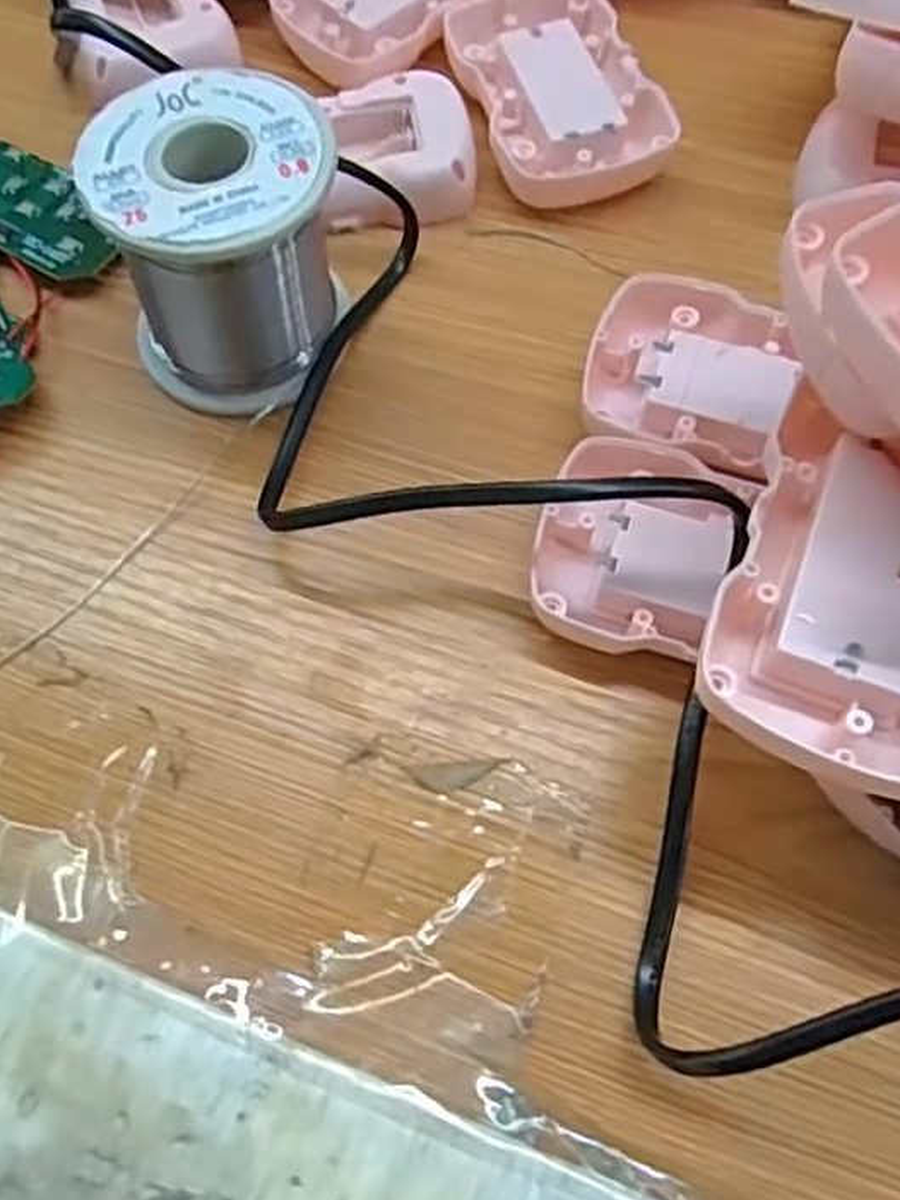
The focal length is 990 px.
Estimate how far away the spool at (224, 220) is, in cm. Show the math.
Edge pixels: (208, 68), (208, 414)
True size ≈ 9.3 cm
Apparent size = 414 − 68 = 346 px
Depth = focal length × true size / apparent size = 990 × 9.3 / 346 = 26.6 cm
